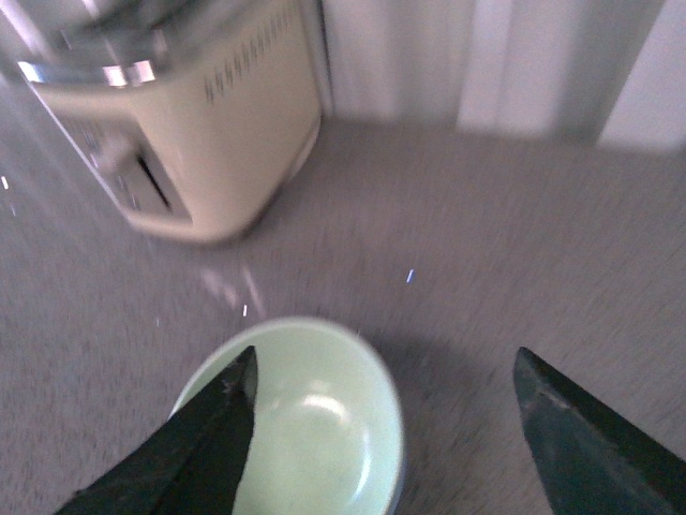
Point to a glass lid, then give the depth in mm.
I can't tell, because I don't see any glass lid.
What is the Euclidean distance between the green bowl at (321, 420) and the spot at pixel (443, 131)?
335 mm or so.
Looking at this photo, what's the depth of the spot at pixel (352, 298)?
Roughly 345 mm.
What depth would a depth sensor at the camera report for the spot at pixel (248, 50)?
Depth: 335 mm.
